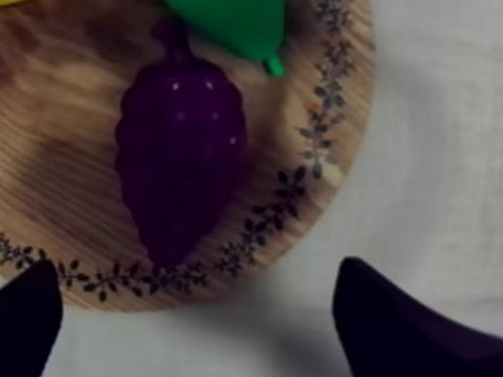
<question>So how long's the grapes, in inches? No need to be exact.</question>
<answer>5</answer>
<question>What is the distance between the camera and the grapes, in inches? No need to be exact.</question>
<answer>8</answer>
